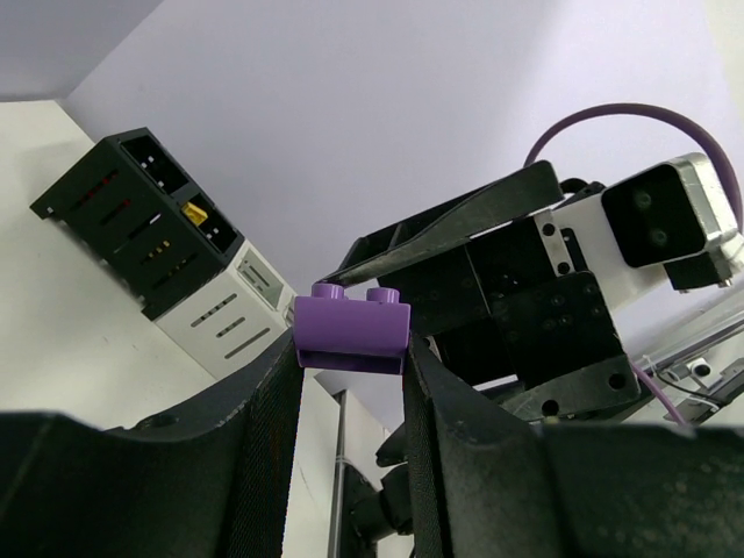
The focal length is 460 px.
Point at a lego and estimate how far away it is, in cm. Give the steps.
Location: (350, 331)
Edge pixels: (293, 323), (408, 333)
Span in pixels = sqrt((408 - 293)^2 + (333 - 323)^2) = 115 px
Real span: about 3.1 cm
Distance = focal length * real span / span in pixels = 460 * 3.1 / 115 = 12.4 cm
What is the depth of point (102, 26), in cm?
60.3
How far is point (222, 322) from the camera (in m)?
0.585
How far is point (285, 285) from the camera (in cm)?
66.7
